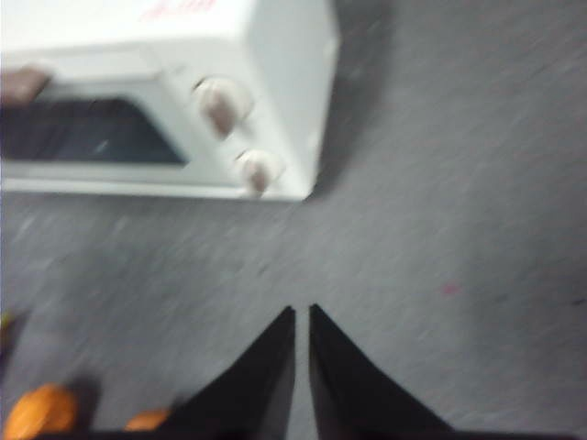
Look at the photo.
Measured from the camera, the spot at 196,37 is 225 millimeters away.
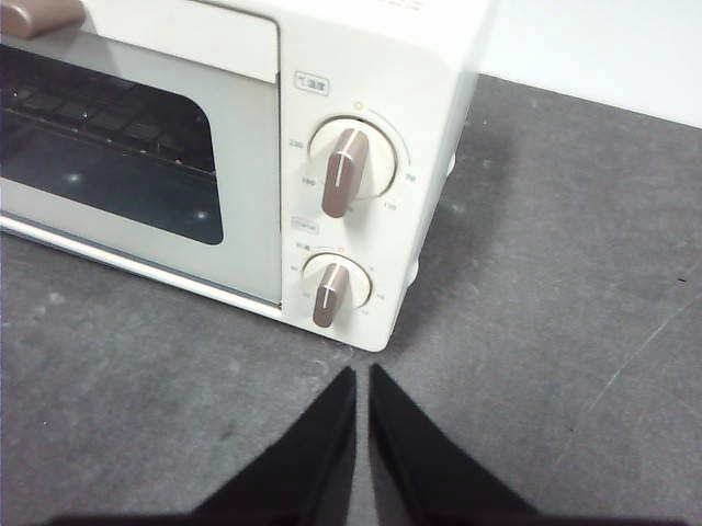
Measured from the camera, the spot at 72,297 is 319 millimeters away.
